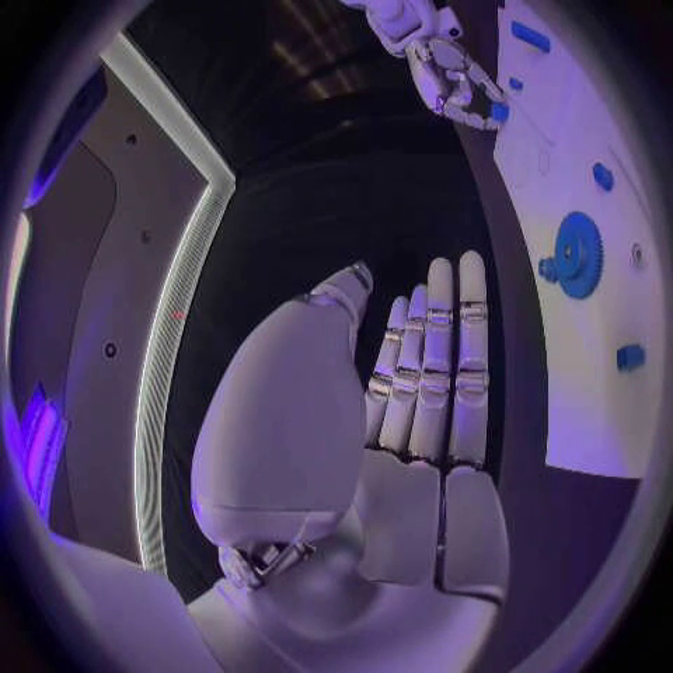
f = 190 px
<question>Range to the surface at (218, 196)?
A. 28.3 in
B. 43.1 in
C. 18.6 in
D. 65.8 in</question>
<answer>B</answer>
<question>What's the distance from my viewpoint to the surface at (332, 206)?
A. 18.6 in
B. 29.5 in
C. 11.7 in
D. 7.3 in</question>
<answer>B</answer>
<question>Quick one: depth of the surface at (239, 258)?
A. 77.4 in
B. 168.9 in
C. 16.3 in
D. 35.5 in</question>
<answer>D</answer>
